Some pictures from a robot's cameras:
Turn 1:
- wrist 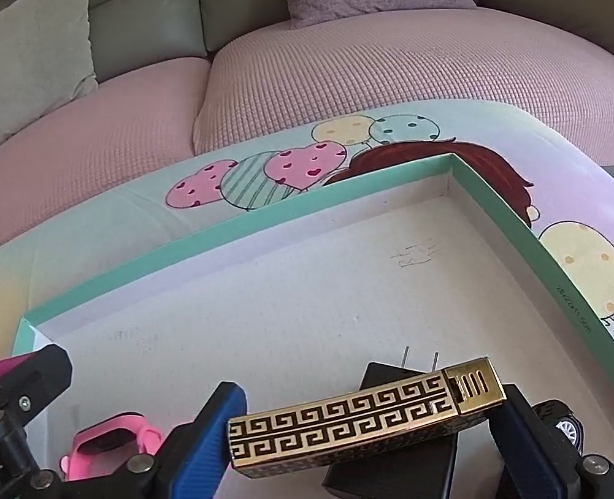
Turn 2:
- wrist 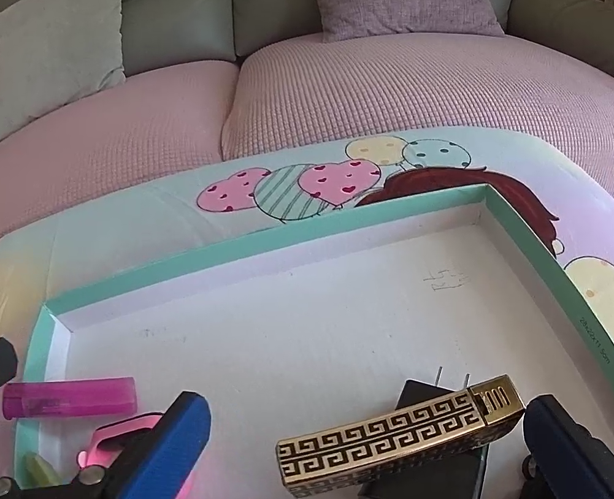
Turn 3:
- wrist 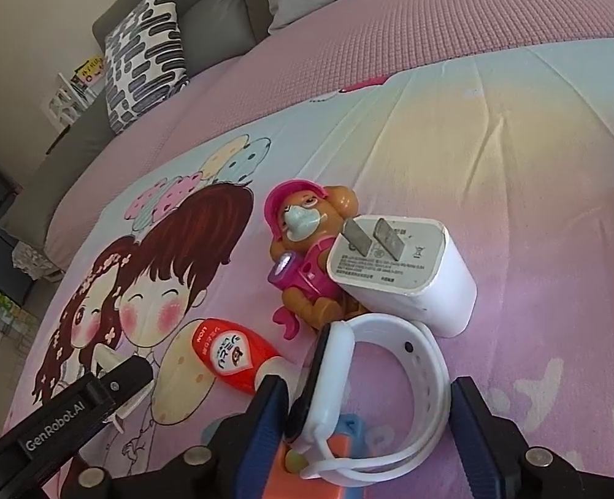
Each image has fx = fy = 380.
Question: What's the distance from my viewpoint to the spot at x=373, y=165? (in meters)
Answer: 0.212 m

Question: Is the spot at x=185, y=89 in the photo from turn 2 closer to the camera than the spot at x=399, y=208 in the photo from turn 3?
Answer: nope

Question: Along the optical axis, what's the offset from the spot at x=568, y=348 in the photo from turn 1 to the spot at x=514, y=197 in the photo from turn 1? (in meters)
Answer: 0.072 m

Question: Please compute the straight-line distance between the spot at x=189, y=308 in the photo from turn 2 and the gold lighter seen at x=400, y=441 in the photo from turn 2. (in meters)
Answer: 0.149 m

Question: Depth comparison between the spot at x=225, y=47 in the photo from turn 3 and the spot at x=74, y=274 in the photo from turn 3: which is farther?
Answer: the spot at x=225, y=47 in the photo from turn 3

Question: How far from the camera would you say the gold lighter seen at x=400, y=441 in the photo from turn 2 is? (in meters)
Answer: 0.101 m

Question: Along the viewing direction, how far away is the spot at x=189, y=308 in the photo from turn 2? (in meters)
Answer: 0.211 m

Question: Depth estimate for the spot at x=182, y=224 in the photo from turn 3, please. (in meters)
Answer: 0.301 m

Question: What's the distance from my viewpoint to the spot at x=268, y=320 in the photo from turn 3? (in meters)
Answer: 0.183 m

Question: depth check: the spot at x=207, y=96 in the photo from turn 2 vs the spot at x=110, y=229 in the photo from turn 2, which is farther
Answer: the spot at x=207, y=96 in the photo from turn 2

